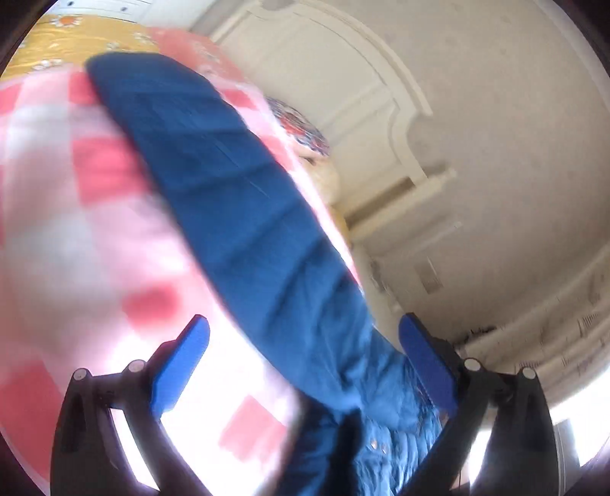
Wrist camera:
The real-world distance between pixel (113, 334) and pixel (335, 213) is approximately 95.2 centimeters.
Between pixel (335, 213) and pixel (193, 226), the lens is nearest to pixel (193, 226).
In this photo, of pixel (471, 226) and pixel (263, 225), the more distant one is pixel (471, 226).
